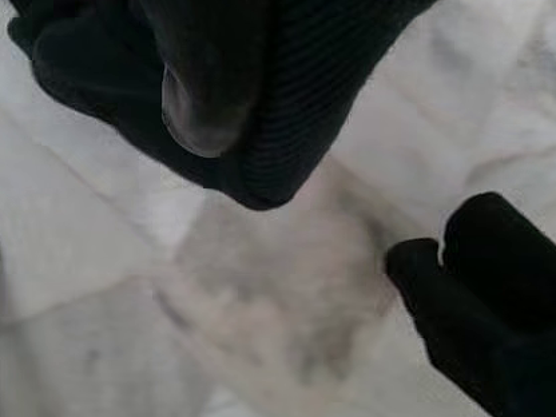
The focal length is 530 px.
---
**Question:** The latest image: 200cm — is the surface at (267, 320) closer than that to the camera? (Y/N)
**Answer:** Y

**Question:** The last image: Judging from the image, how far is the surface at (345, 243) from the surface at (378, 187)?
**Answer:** 8.9cm

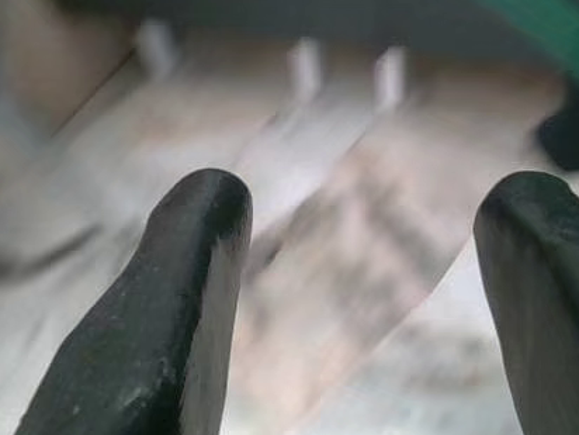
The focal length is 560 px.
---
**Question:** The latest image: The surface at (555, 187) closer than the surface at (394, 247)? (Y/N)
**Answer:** Y

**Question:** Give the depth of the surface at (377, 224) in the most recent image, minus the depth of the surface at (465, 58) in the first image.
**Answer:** 32.8cm

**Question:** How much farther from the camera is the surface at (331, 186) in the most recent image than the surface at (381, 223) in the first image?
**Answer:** 36.4cm

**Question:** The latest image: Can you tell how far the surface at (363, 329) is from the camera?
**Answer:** 90.3cm

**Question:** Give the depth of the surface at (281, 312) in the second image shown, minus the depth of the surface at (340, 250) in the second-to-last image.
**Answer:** 20.6cm

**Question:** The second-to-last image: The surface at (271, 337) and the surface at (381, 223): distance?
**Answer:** 22.0cm

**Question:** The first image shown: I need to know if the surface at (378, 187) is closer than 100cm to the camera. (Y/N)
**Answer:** Y

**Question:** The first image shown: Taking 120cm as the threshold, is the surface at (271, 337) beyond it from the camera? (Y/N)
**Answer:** N

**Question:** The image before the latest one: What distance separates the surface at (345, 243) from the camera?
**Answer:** 73.8cm

